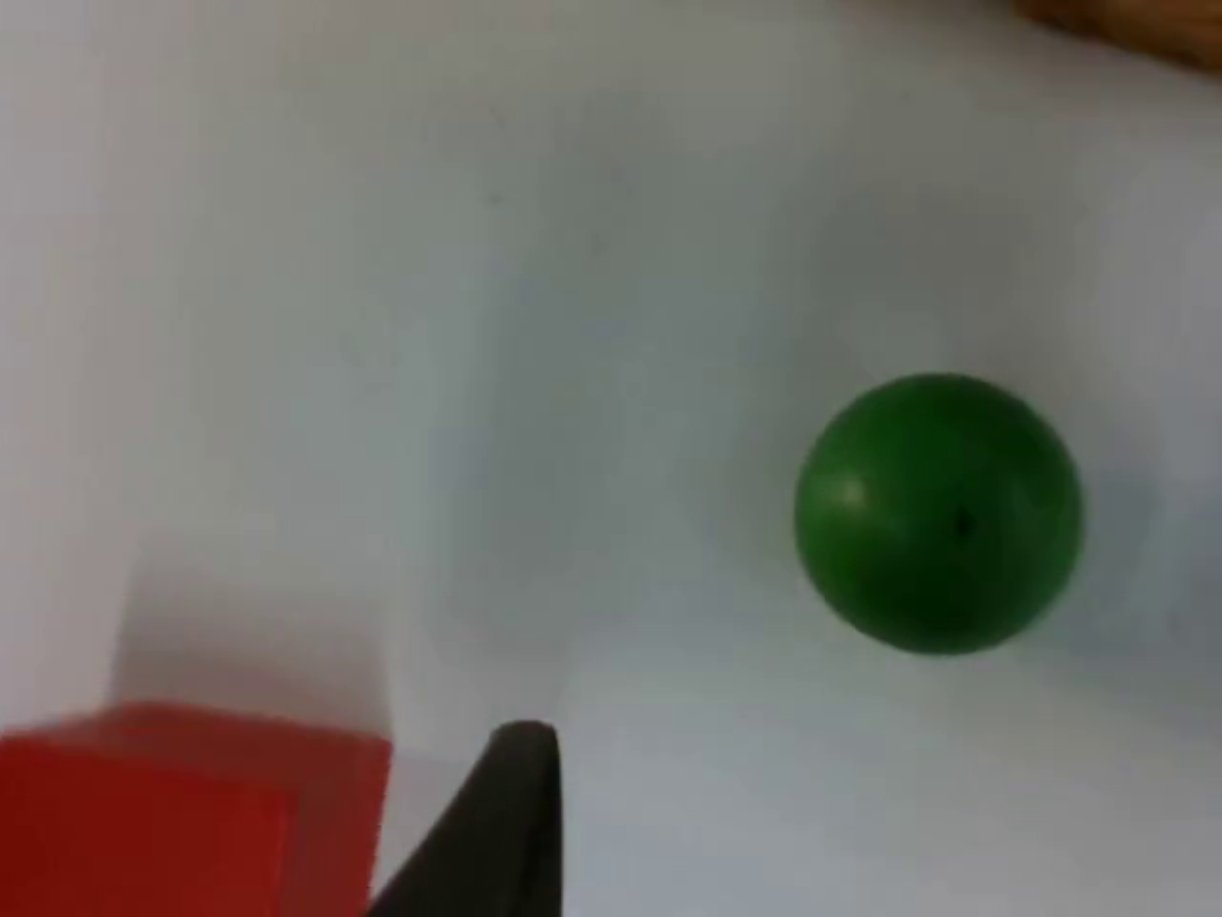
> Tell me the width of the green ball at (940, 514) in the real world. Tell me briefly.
4.4 centimeters wide.
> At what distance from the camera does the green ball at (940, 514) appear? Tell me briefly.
Depth: 17.7 centimeters.
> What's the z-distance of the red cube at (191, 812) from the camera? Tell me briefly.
Somewhere near 17.2 centimeters.
